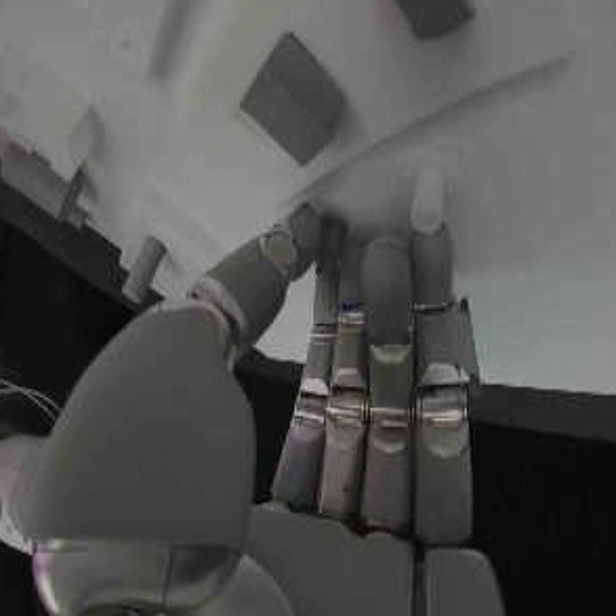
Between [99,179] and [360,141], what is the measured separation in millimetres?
166

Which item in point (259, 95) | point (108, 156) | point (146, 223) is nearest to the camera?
point (259, 95)

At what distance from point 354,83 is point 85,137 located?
139 mm

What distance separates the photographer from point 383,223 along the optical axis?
0.362ft

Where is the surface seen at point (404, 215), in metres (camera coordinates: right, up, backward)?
(0.036, 0.028, -0.103)

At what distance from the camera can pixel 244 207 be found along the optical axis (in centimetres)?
13.1

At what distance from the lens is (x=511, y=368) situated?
0.143 meters

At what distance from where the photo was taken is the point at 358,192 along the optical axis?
103 millimetres

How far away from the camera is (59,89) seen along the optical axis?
0.293ft

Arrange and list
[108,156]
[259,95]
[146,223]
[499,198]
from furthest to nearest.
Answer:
1. [146,223]
2. [108,156]
3. [499,198]
4. [259,95]

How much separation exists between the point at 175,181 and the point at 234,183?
0.037 metres

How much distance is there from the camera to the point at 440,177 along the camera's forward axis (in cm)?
8.5

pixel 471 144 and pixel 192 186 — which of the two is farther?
pixel 192 186

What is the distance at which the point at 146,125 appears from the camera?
0.340 ft

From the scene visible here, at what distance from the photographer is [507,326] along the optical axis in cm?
12.4

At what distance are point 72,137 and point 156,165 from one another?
4.5 centimetres

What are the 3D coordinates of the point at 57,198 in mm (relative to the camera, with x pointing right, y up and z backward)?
(-164, 66, -141)

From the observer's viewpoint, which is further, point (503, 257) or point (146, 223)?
point (146, 223)

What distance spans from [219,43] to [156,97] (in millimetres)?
40

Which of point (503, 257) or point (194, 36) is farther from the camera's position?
point (503, 257)

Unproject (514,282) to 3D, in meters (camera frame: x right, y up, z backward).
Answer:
(0.085, 0.010, -0.103)

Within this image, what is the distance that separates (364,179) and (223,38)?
5.8cm

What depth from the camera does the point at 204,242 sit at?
0.169 m
